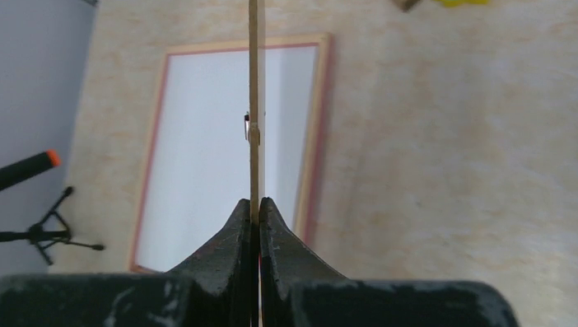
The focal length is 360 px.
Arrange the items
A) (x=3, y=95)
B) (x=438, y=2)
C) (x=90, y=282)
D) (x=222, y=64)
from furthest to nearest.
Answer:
(x=3, y=95) → (x=222, y=64) → (x=438, y=2) → (x=90, y=282)

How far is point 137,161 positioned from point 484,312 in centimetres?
71.7

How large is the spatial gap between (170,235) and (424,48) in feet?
1.653

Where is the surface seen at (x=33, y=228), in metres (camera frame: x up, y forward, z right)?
(-0.123, 0.641, -0.484)

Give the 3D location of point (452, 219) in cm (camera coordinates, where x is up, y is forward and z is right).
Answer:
(-6.8, 45.0, 20.0)

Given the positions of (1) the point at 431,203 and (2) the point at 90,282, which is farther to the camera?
(1) the point at 431,203

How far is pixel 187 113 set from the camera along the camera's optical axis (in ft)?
2.106

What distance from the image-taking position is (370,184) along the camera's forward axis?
1.622 ft

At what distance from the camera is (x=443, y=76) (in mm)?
476

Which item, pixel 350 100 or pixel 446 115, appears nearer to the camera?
pixel 446 115

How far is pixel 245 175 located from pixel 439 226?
28.9 cm

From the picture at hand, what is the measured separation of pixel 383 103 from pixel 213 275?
466 mm

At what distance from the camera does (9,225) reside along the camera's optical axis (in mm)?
717

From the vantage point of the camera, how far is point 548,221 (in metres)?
0.411

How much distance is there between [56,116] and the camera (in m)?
0.786

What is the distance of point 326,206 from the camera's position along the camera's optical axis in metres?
0.516

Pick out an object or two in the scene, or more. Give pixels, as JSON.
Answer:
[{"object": "board", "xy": [254, 53]}]

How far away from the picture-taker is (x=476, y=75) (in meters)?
0.460
